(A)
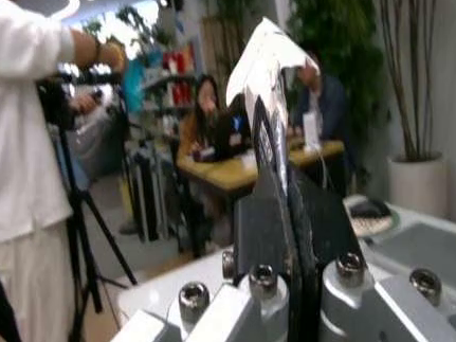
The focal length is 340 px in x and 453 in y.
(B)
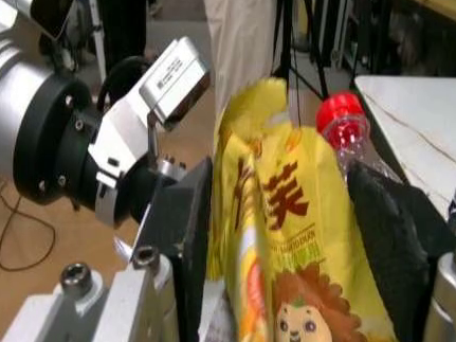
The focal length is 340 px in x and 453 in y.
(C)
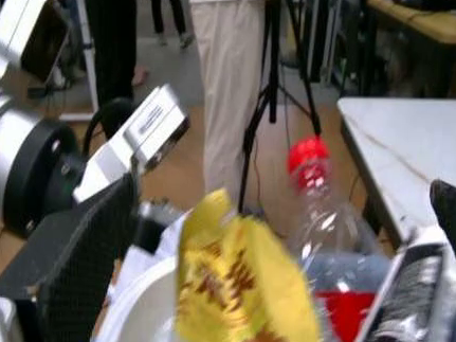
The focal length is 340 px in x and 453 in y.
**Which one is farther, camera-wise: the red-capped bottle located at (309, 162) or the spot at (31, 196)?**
spot at (31, 196)

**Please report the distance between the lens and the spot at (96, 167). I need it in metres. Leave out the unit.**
0.25

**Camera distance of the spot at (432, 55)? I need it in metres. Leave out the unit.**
1.42

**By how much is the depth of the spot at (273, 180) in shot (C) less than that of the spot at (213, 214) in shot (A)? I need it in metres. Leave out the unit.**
0.52

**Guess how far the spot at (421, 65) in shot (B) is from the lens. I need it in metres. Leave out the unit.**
2.01

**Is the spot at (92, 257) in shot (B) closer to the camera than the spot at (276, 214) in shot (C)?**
Yep

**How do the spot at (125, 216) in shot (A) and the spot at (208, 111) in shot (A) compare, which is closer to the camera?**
spot at (208, 111) in shot (A)

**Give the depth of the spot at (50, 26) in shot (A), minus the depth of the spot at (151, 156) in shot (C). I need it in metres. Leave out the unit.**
0.87

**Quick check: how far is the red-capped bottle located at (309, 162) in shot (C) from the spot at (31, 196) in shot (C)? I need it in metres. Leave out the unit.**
0.20

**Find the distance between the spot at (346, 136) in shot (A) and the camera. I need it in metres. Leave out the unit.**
2.54

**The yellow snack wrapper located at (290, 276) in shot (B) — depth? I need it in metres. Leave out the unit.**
0.12

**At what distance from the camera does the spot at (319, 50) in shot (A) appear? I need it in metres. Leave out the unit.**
2.71

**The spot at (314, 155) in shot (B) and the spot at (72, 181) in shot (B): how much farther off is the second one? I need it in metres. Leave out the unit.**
0.12

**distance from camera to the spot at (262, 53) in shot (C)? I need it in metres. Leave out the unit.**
1.24

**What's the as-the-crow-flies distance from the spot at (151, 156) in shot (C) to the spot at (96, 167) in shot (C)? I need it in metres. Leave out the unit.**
0.05

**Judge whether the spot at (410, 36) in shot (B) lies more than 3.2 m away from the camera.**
Nope

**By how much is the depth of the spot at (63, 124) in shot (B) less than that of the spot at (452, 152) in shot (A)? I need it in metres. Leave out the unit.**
2.15

